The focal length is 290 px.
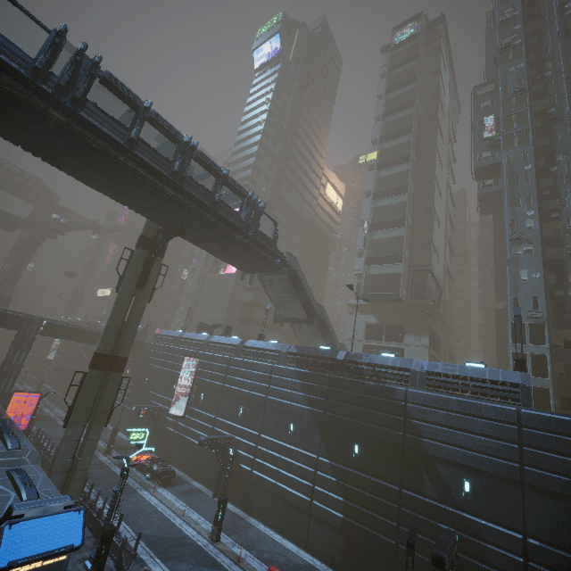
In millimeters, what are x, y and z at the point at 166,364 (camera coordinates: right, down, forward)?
(-15410, 10216, 36938)

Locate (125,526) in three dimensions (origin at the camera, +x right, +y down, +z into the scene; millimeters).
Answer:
(-10404, 15678, 18547)

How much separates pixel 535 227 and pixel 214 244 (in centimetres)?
3346

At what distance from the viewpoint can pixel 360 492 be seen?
19.0 meters

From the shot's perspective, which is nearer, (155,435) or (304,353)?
(304,353)

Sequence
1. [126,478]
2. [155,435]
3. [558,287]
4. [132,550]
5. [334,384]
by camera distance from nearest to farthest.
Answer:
[126,478] < [132,550] < [334,384] < [558,287] < [155,435]

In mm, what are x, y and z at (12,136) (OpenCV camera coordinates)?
(-14330, -7831, 14961)

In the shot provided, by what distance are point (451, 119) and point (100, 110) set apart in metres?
72.8

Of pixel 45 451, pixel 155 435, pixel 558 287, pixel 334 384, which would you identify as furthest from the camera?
pixel 155 435

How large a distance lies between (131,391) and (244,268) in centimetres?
2671

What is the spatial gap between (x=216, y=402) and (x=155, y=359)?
45.9 ft

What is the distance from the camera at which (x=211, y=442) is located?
24.6 meters

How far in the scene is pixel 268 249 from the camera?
24.3m

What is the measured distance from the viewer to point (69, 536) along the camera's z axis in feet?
34.7

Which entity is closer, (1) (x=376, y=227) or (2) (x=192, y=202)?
(2) (x=192, y=202)

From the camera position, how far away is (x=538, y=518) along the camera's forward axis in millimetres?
14258

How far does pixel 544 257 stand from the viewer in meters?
30.4

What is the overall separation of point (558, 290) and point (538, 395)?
10881 millimetres

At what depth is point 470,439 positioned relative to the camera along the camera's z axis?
16.7m

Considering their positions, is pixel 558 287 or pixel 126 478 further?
pixel 558 287

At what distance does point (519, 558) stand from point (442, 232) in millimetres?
44773

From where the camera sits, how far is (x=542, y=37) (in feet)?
129

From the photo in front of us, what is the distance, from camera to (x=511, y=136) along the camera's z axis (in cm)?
3553
